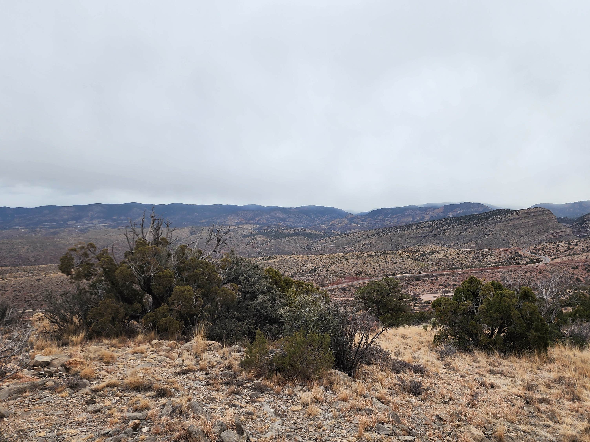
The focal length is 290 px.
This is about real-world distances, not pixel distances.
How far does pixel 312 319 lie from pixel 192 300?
161 inches

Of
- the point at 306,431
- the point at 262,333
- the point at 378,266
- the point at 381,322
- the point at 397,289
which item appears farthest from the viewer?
the point at 378,266

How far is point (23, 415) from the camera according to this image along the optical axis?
4.67 metres

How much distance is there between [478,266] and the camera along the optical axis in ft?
170

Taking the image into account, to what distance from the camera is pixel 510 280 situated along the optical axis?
13529 mm

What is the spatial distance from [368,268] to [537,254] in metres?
38.4

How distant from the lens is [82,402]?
204 inches

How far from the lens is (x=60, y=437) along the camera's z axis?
163 inches

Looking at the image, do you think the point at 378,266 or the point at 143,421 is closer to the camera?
the point at 143,421

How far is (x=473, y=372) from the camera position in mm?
7195

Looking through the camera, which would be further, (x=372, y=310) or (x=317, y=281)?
(x=317, y=281)

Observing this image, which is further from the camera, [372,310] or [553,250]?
[553,250]

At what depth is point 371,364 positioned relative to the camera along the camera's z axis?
7.61 metres

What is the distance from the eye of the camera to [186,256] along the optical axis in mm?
11999

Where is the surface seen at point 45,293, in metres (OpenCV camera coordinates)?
(-9.20, 2.76, 11.76)

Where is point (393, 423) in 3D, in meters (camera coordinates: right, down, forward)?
(1.67, 3.42, 4.66)

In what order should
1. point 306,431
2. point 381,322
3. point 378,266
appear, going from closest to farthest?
point 306,431 → point 381,322 → point 378,266

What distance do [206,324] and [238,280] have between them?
2.66 m

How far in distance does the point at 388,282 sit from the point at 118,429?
23368mm

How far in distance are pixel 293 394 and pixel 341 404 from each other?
100 centimetres

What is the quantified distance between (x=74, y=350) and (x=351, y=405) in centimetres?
676

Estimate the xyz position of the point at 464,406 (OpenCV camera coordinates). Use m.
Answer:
(3.35, 3.68, 5.29)

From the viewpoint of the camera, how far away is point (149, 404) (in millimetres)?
4979
